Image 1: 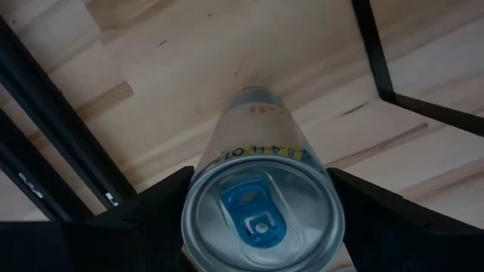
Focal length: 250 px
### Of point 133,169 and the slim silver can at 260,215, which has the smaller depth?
The slim silver can at 260,215

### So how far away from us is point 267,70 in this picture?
Approx. 19.1 centimeters

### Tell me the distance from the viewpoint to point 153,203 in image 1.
Approx. 6.9 centimeters

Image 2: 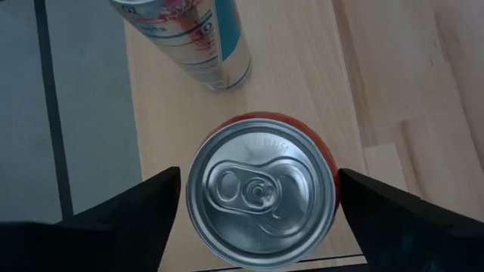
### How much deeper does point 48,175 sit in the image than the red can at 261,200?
Approx. 127.2 centimeters

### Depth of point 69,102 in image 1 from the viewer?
Approx. 20.3 centimeters

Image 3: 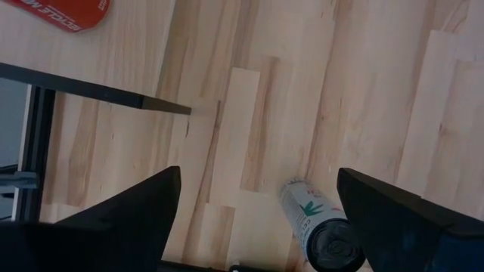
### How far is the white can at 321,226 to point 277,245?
Approx. 18.1 centimeters

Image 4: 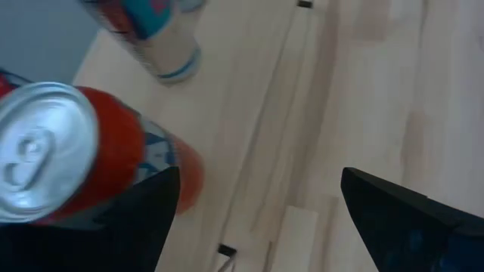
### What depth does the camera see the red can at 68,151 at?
Approx. 8.6 centimeters

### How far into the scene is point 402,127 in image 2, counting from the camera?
Approx. 32.9 centimeters

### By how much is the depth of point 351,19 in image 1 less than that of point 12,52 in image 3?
3.1 centimeters

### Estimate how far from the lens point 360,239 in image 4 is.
Approx. 30.3 centimeters

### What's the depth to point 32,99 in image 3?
Approx. 34.1 centimeters

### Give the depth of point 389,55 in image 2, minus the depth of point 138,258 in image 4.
26.6 centimeters

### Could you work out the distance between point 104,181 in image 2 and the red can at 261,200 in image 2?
Approx. 144.4 centimeters

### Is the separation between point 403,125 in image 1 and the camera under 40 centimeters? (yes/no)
Yes

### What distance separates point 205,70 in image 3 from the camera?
Approx. 35.4 centimeters

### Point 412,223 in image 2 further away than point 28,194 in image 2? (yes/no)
No

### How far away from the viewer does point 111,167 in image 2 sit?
Approx. 130.6 centimeters

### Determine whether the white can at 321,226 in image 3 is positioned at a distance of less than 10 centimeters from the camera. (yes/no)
No

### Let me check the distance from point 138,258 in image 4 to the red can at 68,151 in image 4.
Approx. 4.6 centimeters

